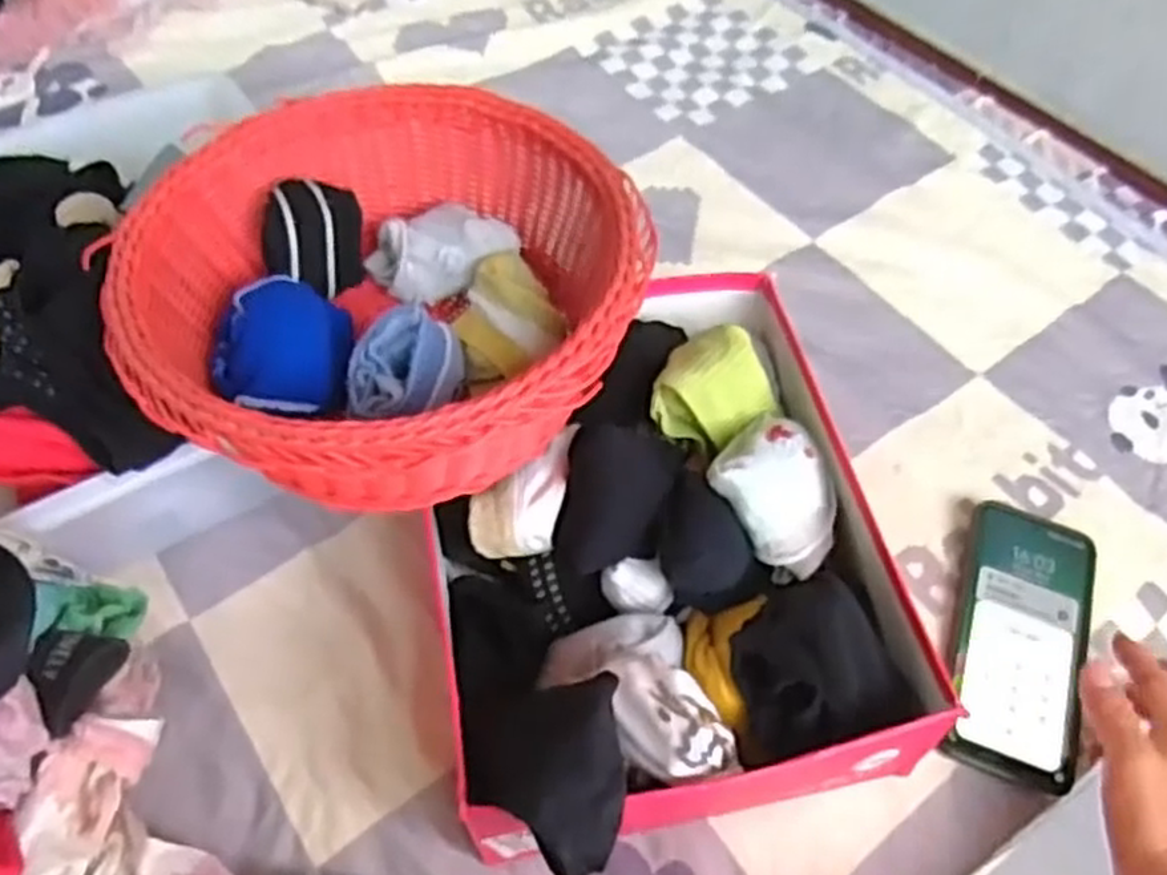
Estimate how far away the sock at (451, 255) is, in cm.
58.5
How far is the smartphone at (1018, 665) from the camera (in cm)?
57.1
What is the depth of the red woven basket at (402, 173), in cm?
53.4
